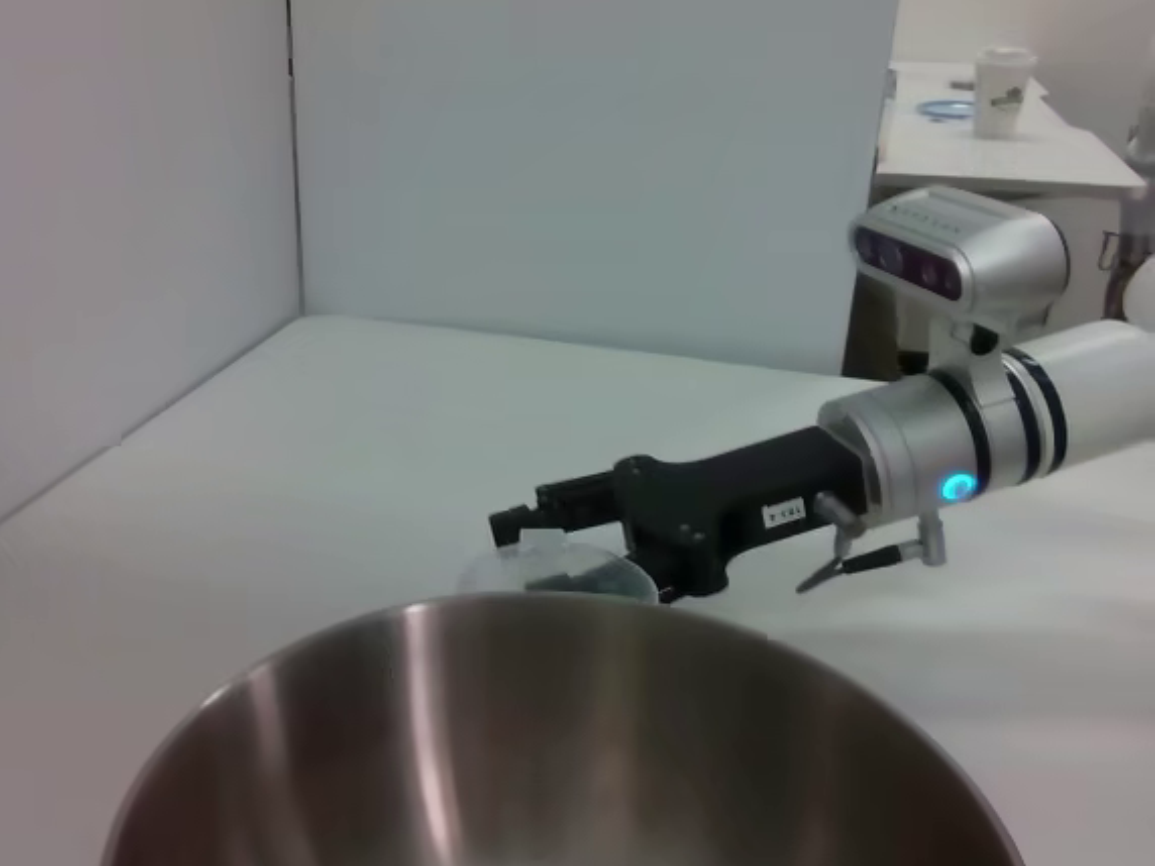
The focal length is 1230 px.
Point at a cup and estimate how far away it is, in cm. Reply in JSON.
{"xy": [1004, 91], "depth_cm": 177.8}
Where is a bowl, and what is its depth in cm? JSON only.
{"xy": [550, 755], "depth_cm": 40.6}
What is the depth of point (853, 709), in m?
0.362
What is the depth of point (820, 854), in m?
0.363
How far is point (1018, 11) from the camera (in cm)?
256.7
